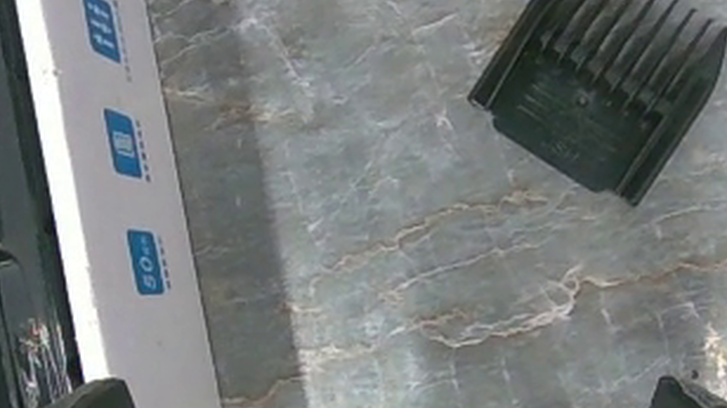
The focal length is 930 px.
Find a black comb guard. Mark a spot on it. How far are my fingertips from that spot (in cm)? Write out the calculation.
Where the fingertips would meet: at (389, 402), depth ≈ 14.9 cm
Black comb guard: at (598, 83), depth ≈ 22.2 cm
Forward = object depth - fingertip depth = 22.2 - 14.9 = 7.3 cm
Right of the fingertips ≈ 4.9 cm
Down from the fingertips ≈ -6.6 cm
Distance = √(forward² + right² + down²) = √(7.3² + 4.9² + (-6.6)²) = 11.0 cm
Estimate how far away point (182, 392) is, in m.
0.226
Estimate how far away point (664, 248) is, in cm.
22.9
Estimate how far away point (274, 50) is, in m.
0.247
